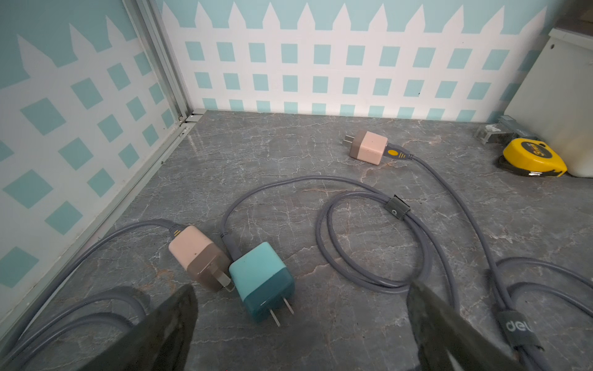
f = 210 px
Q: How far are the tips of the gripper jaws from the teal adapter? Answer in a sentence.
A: Distance from the claw tips to the teal adapter is estimated at 0.080 metres.
